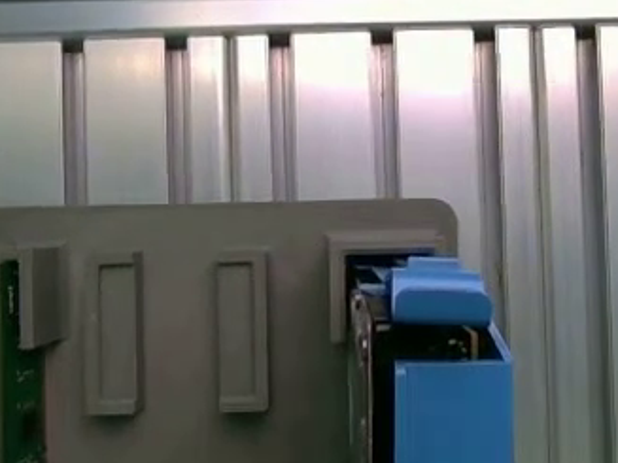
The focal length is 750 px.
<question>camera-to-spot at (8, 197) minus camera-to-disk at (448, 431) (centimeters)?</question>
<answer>17.1 cm</answer>
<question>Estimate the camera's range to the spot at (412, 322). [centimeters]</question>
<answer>12.7 cm</answer>
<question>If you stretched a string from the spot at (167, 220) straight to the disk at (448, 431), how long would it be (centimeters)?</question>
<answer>18.0 cm</answer>
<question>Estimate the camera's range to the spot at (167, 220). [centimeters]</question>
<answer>28.1 cm</answer>
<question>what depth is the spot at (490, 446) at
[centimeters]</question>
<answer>12.2 cm</answer>
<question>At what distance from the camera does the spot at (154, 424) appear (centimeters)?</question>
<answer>28.1 cm</answer>
